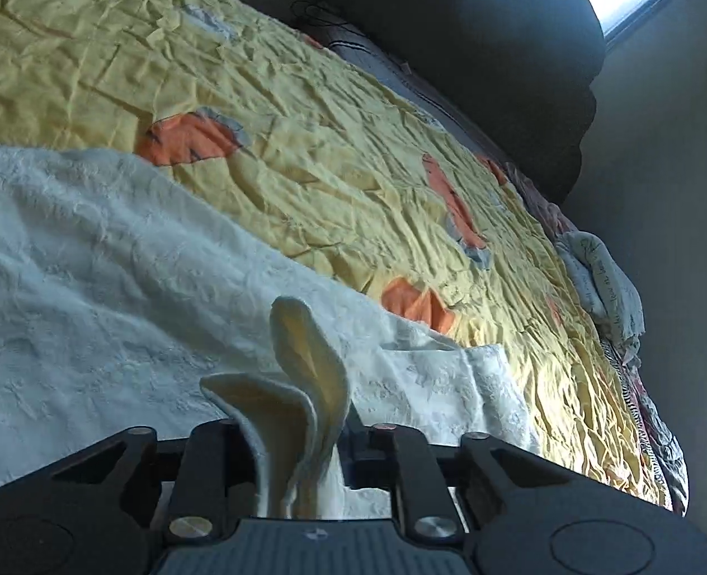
measured depth of the spot at pixel column 112, row 461: 7.4cm
farther object (the spot at pixel column 478, row 6 | the spot at pixel column 613, row 444): the spot at pixel column 478, row 6
estimated 3D distance, the spot at pixel column 478, row 6 to the spot at pixel column 206, row 324: 150.3cm
the spot at pixel column 161, row 117 camera range: 21.3cm
measured distance the spot at pixel column 613, row 57 to the spot at pixel column 613, row 444: 180.3cm
